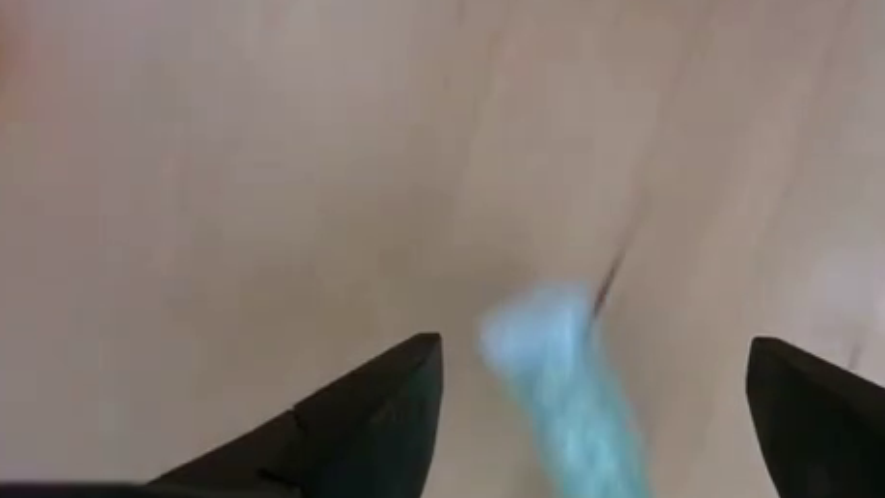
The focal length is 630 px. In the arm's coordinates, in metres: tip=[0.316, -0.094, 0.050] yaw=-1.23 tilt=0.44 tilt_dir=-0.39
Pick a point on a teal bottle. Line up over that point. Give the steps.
Teal bottle: at (572, 413)
Where the gripper would land: (512, 329)
Error right in the picture ~ 0.017 m
Error up in the picture ~ -0.024 m
Picture right, in the arm's axes = (cos(yaw), sin(yaw)) = (cos(-1.23), sin(-1.23)) = (0.334, -0.942)
Picture up, in the arm's axes = (-sin(yaw), cos(yaw)) = (0.942, 0.334)
Move = error right * picture right + error up * picture up = 0.017 * (0.334, -0.942) + (-0.024) * (0.942, 0.334) = (-0.017, -0.024) m
Goal = tip + move = (0.316, -0.094) + (-0.017, -0.024) = (0.299, -0.118) m
Distance to move = sqrt((-0.017)**2 + (-0.024)**2) = 0.029 m
Lined up already (within 0.02 m)? 0.029 >= 0.02, so no
